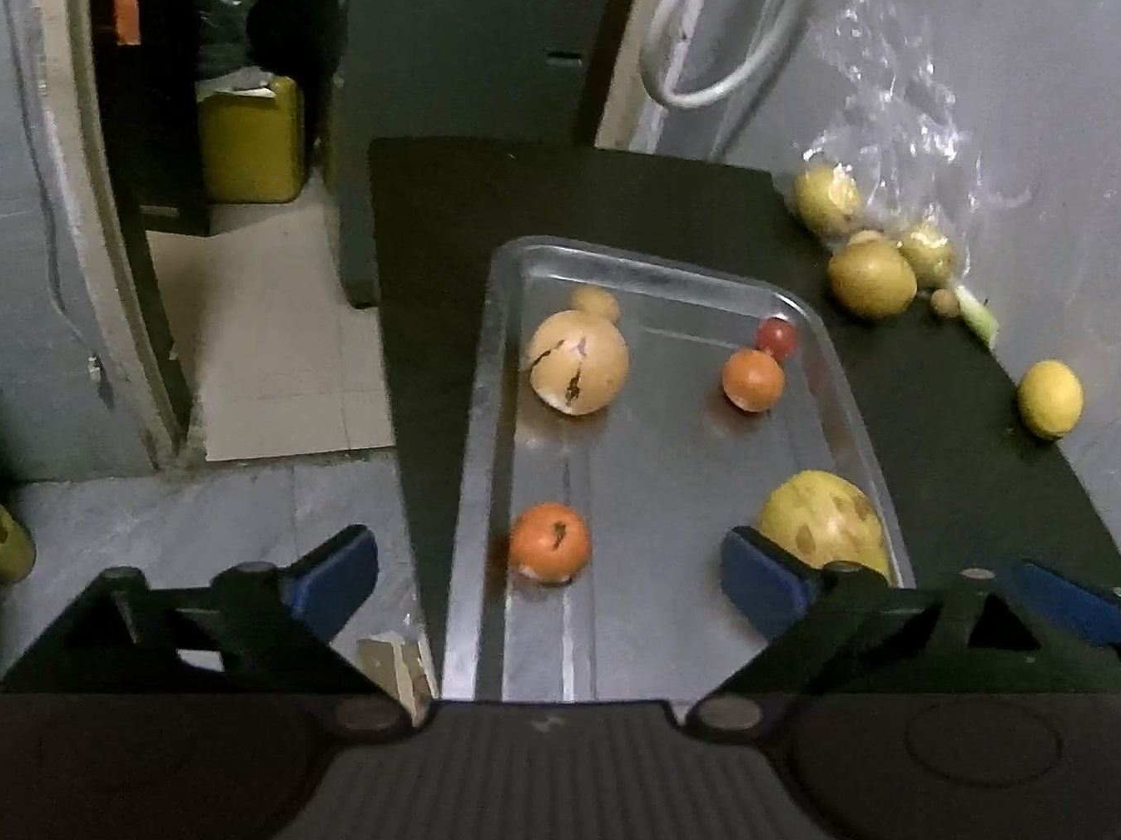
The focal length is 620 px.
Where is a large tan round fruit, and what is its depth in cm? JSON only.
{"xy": [577, 362], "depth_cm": 26.4}
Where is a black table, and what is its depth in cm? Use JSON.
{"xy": [627, 200], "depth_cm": 43.1}
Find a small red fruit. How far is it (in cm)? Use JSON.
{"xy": [776, 335], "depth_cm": 33.4}
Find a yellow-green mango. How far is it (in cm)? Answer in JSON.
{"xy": [827, 524], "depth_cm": 20.9}
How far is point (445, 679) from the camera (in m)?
0.173
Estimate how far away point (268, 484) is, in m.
1.026
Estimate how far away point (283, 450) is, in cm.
107.8
